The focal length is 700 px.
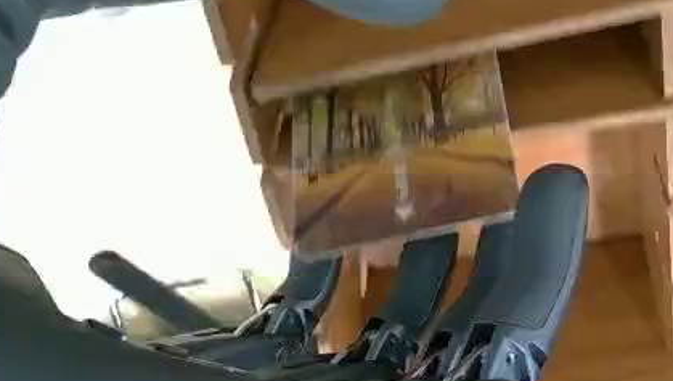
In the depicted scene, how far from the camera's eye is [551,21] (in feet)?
0.496

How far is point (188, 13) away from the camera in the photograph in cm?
27.4

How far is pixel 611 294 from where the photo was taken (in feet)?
0.706

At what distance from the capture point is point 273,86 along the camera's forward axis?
0.166 meters

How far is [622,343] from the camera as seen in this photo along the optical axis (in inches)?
7.96

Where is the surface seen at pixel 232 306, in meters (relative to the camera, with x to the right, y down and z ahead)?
(-0.058, 0.067, 0.414)

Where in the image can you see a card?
(392, 153)

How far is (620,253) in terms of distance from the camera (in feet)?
0.739

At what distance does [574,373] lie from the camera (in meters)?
0.200

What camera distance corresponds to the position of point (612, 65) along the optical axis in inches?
6.81

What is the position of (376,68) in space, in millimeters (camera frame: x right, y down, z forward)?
(10, -27, 160)
